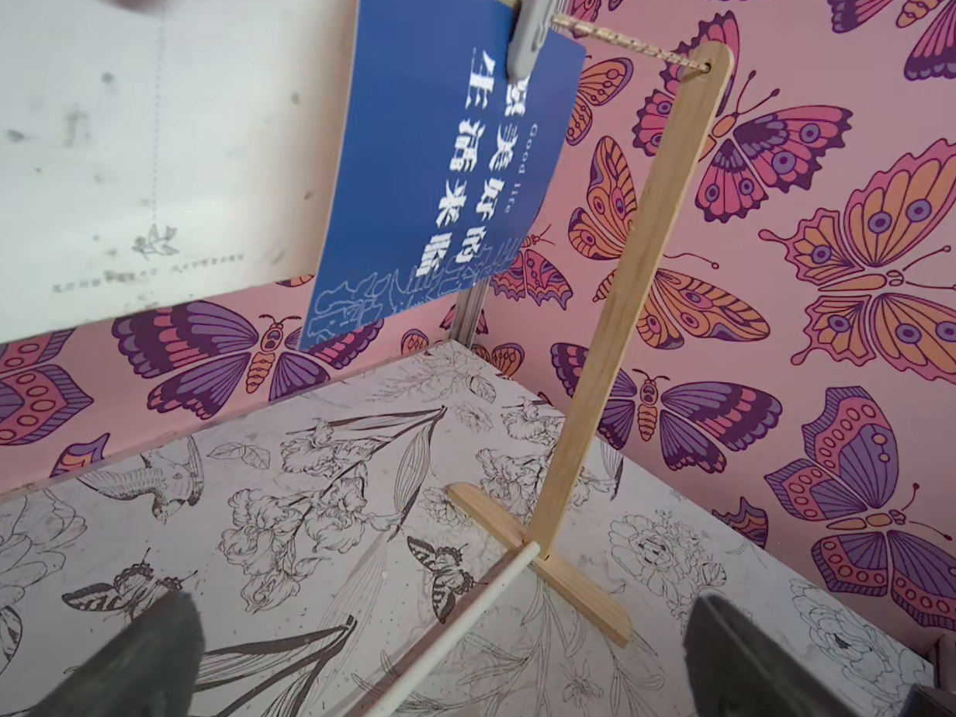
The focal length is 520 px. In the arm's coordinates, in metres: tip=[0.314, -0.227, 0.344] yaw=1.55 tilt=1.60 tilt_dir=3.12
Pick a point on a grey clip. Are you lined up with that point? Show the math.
Grey clip: at (539, 8)
Where the gripper would land, going straight down: below the image
Gap right in the image ≈ 0.008 m
Gap up in the image ≈ 0.130 m
Image right, in the arm's axes = (cos(yaw), sin(yaw)) = (cos(1.55), sin(1.55)) = (0.021, 1.000)
Image up, in the arm's axes = (-sin(yaw), cos(yaw)) = (-1.000, 0.021)
Move = gap right · image right + gap up · image up = 0.008 · (0.021, 1.000) + 0.130 · (-1.000, 0.021) = (-0.130, 0.011) m
Target = tip + move = (0.314, -0.227) + (-0.130, 0.011) = (0.184, -0.216) m
Distance to move = √((-0.130)² + 0.011²) = 0.130 m
Lined up (within 0.02 m)? 0.130 ≥ 0.02, so no
